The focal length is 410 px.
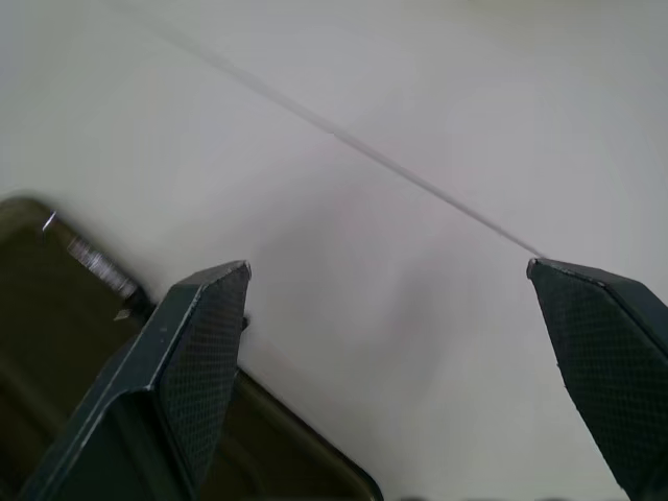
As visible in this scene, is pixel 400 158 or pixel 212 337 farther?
pixel 400 158

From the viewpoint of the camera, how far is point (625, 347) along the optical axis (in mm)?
67

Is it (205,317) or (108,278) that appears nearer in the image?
(205,317)

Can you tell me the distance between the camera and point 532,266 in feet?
0.332

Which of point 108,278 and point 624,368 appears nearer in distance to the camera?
point 624,368

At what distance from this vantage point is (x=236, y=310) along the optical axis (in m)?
0.094

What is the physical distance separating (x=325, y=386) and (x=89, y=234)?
12.4 cm

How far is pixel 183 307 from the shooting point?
2.77 inches

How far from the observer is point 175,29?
0.904 feet

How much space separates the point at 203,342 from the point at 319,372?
0.093m

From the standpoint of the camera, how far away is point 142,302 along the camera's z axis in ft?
0.540

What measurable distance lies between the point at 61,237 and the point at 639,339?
0.201 m

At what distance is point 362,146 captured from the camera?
0.238 meters

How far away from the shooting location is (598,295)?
0.242 ft

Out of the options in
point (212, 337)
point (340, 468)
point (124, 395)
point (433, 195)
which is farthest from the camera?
point (433, 195)

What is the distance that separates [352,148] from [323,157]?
0.061 feet

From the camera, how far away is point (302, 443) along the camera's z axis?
145 mm

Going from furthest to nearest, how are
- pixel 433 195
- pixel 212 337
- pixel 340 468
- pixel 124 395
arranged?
1. pixel 433 195
2. pixel 340 468
3. pixel 212 337
4. pixel 124 395

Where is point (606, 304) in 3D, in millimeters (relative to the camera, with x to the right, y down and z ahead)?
(48, 9, 71)

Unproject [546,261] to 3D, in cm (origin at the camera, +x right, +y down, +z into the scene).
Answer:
(5.0, 0.3, 9.6)

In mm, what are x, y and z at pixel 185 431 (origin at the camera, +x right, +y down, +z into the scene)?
(-23, 28, 64)

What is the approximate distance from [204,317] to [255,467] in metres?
0.093

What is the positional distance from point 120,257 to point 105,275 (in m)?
0.011
